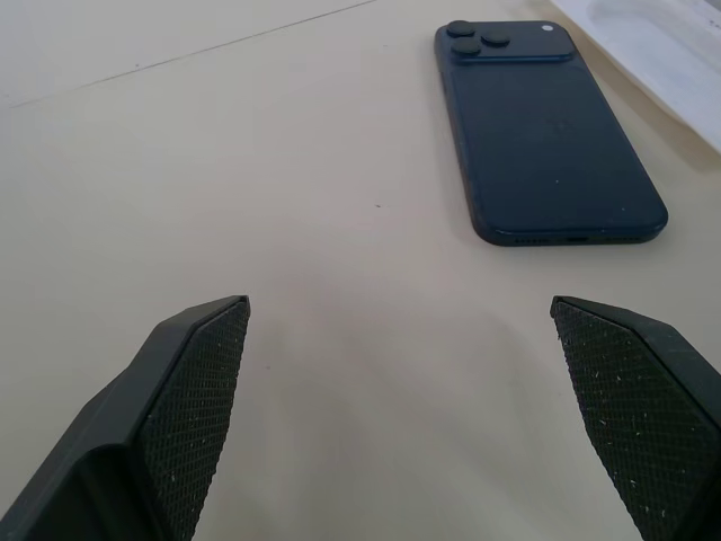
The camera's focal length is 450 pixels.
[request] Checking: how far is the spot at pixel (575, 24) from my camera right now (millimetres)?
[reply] 269 millimetres
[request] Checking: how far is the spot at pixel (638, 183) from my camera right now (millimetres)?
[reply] 177 millimetres
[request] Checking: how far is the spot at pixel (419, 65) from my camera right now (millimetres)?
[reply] 244 millimetres
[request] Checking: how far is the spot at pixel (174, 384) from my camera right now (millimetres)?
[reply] 63 millimetres
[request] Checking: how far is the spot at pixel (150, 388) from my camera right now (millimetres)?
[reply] 61 millimetres
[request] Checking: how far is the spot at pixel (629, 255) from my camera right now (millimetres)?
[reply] 165 millimetres
